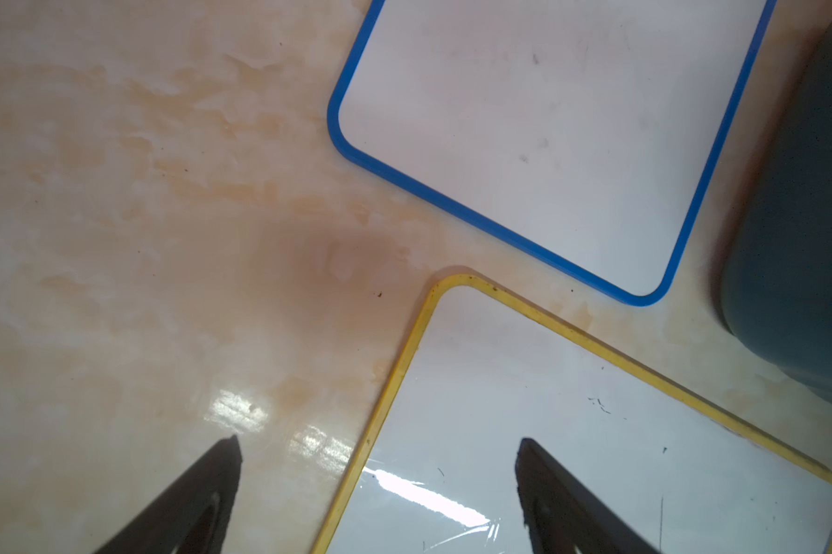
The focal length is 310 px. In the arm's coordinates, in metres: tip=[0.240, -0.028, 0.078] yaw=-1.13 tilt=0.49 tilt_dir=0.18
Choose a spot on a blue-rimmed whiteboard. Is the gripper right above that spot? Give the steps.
Blue-rimmed whiteboard: at (547, 115)
Spot straight below the gripper: (362, 380)
Error right in the image ≈ 0.100 m
Error up in the image ≈ 0.131 m
Image right, in the arm's axes = (cos(yaw), sin(yaw)) = (cos(-1.13), sin(-1.13)) = (0.427, -0.904)
Image up, in the arm's axes = (-sin(yaw), cos(yaw)) = (0.904, 0.427)
Move = error right × image right + error up × image up = 0.100 × (0.427, -0.904) + 0.131 × (0.904, 0.427) = (0.161, -0.034) m
Goal = tip + move = (0.240, -0.028) + (0.161, -0.034) = (0.401, -0.062) m
Length of the move = √(0.161² + (-0.034)²) = 0.165 m
Lined up (within 0.02 m)? 0.165 ≥ 0.02, so no
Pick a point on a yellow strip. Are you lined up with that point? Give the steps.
Yellow strip: at (572, 333)
Spot straight below the gripper: (362, 380)
Error right in the image ≈ 0.117 m
Error up in the image ≈ 0.019 m
Image right, in the arm's axes = (cos(yaw), sin(yaw)) = (cos(-1.13), sin(-1.13)) = (0.427, -0.904)
Image up, in the arm's axes = (-sin(yaw), cos(yaw)) = (0.904, 0.427)
Move = error right × image right + error up × image up = 0.117 × (0.427, -0.904) + 0.019 × (0.904, 0.427) = (0.067, -0.098) m
Goal = tip + move = (0.240, -0.028) + (0.067, -0.098) = (0.307, -0.126) m
Length of the move = √(0.067² + (-0.098)²) = 0.119 m
Lined up (within 0.02 m)? 0.119 ≥ 0.02, so no
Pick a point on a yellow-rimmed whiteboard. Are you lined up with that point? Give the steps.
Yellow-rimmed whiteboard: at (500, 376)
Spot straight below the gripper: (362, 380)
Error right in the image ≈ 0.076 m
Error up in the image ≈ -0.001 m
Image right, in the arm's axes = (cos(yaw), sin(yaw)) = (cos(-1.13), sin(-1.13)) = (0.427, -0.904)
Image up, in the arm's axes = (-sin(yaw), cos(yaw)) = (0.904, 0.427)
Move = error right × image right + error up × image up = 0.076 × (0.427, -0.904) + (-0.001) × (0.904, 0.427) = (0.032, -0.069) m
Goal = tip + move = (0.240, -0.028) + (0.032, -0.069) = (0.272, -0.097) m
Length of the move = √(0.032² + (-0.069)²) = 0.076 m
Lined up (within 0.02 m)? 0.076 ≥ 0.02, so no
